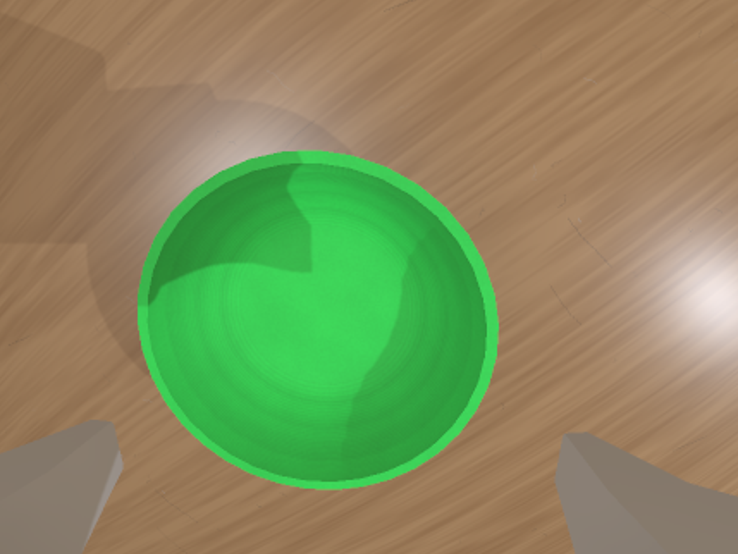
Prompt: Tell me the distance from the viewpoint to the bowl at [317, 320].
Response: 168mm

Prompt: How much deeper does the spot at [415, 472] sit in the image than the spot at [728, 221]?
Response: 32mm

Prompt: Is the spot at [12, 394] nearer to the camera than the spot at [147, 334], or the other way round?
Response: The spot at [147, 334]

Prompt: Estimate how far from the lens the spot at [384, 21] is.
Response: 145mm

